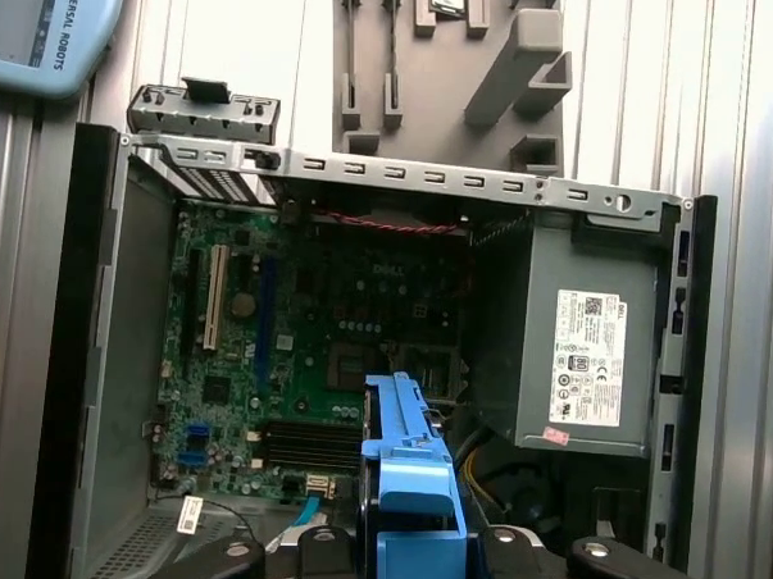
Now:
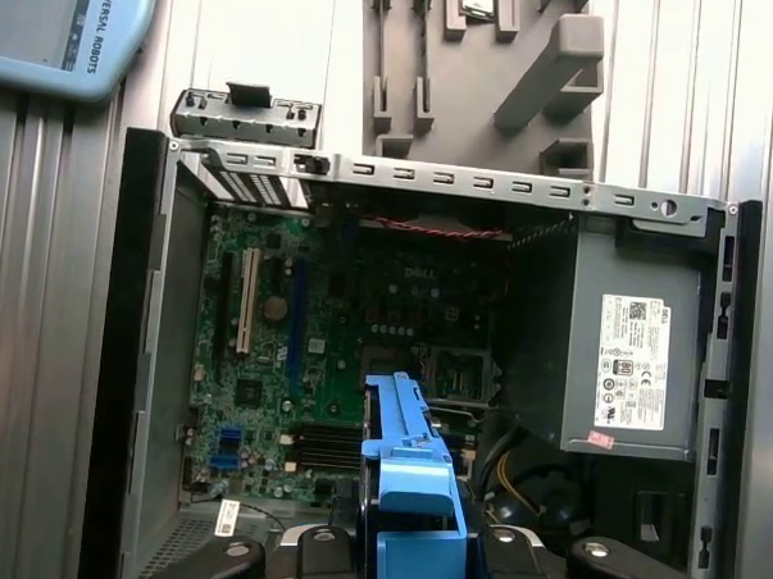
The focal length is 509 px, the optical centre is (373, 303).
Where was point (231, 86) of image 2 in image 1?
[187, 82]
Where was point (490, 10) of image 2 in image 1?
[460, 7]
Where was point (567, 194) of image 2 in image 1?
[520, 188]
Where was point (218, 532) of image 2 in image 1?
[181, 528]
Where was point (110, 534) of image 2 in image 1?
[59, 529]
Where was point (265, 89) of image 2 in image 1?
[222, 84]
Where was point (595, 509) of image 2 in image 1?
[565, 506]
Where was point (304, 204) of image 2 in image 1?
[271, 201]
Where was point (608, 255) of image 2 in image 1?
[563, 250]
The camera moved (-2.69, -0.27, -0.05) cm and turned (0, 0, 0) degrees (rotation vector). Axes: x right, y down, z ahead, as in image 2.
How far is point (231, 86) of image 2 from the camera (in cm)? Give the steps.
Match in image 1: (187, 82)
Lens distortion: small
Corrected for the turn = (187, 82) rotated by (0, 0, 0) degrees = (187, 82)
Disparity in x = 187 - 231 = -44 px
Pixels from centre = 187 - 373 = -186 px
Depth = (focal length * move right - pixels from centre * move ahead) / disparity = (509 * (-2.69) - (-186) * (-0.05)) / (-44) = (-1369.21 - 9.3) / (-44) = -1378.51 / (-44) = 31.3 cm
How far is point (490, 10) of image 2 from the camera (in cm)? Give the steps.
Match in image 1: (460, 7)
Lens distortion: small
Corrected for the turn = (460, 7) rotated by (0, 0, 0) degrees = (460, 7)
Disparity in x = 460 - 490 = -30 px
Pixels from centre = 460 - 373 = 87 px
Depth = (focal length * move right - pixels from centre * move ahead) / disparity = (509 * (-2.69) - 87 * (-0.05)) / (-30) = (-1369.21 - (-4.35)) / (-30) = -1364.86 / (-30) = 45.5 cm
